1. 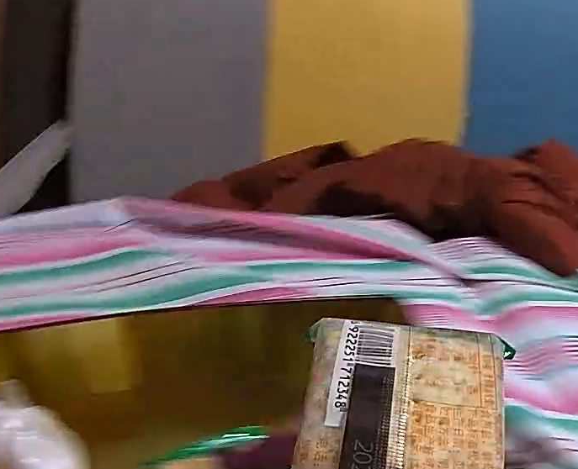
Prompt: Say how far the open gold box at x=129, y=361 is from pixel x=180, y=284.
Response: 10.0 centimetres

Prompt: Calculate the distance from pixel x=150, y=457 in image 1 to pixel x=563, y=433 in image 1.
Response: 21.7 centimetres

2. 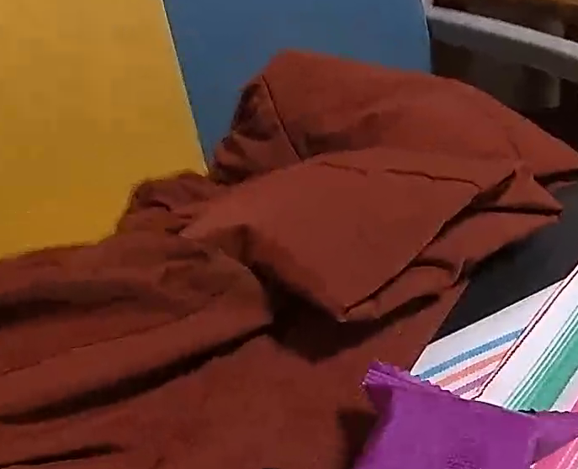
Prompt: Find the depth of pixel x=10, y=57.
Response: 56.0 centimetres

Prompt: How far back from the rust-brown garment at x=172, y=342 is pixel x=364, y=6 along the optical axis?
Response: 54.5 centimetres

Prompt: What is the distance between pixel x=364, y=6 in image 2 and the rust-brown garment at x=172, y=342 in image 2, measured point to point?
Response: 67.0 centimetres

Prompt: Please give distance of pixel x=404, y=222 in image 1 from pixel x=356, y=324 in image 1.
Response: 34.6 centimetres

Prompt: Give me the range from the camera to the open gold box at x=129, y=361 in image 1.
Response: 27.4 centimetres

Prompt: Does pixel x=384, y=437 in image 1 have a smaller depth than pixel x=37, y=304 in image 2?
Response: yes

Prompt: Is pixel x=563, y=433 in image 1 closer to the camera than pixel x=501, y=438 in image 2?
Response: no

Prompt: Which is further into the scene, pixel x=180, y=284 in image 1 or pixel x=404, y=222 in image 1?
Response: pixel x=404, y=222 in image 1

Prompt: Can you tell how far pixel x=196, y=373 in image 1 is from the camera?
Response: 28.1 centimetres

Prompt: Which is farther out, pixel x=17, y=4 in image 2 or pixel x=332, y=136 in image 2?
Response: pixel x=17, y=4 in image 2

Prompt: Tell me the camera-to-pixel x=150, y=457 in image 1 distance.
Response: 23.7 centimetres

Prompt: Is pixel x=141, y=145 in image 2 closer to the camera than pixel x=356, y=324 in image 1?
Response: no

